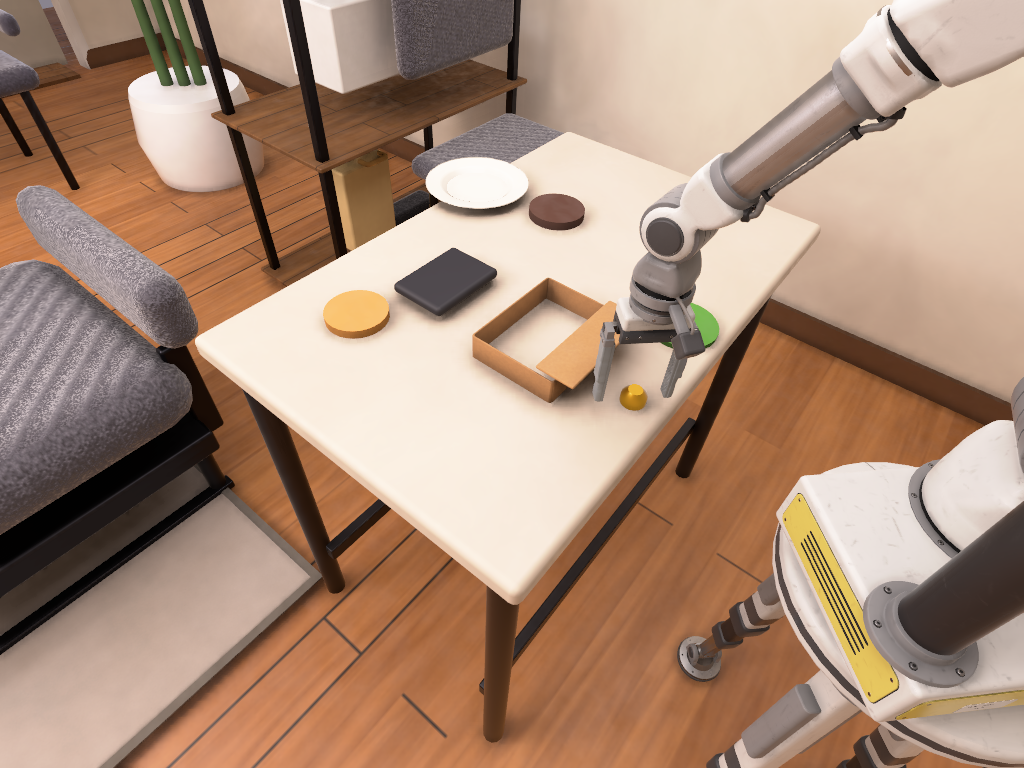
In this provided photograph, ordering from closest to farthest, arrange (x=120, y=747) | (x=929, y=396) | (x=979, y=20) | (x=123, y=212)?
(x=979, y=20), (x=120, y=747), (x=929, y=396), (x=123, y=212)

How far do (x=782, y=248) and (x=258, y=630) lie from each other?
1359 mm

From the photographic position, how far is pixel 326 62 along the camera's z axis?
5.456ft

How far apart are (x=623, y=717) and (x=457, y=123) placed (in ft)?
7.747

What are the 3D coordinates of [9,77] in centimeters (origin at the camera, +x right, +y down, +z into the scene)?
(-190.7, -116.3, 225.1)

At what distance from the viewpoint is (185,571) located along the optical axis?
1.436 m

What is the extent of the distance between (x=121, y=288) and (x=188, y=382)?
0.807 ft

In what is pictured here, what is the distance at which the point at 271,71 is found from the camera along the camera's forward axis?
3285 millimetres

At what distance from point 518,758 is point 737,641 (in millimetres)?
506

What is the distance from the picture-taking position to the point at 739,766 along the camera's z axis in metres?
0.871

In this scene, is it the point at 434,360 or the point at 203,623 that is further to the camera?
the point at 203,623

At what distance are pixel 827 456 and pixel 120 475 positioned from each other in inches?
74.52

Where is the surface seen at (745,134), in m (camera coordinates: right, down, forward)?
(0.742, -0.793, 1.885)

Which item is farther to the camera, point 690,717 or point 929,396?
point 929,396

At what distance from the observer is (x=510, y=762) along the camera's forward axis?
121.1cm

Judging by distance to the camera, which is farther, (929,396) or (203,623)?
(929,396)

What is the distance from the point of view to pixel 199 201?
261.5 cm

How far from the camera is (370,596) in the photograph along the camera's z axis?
56.51 inches

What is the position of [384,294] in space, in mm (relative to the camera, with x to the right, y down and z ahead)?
(-201, -141, 933)

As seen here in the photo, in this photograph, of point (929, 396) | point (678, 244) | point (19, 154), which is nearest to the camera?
point (678, 244)

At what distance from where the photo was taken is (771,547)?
1571mm

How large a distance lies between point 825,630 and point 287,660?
1149 millimetres

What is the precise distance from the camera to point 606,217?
111.7 cm
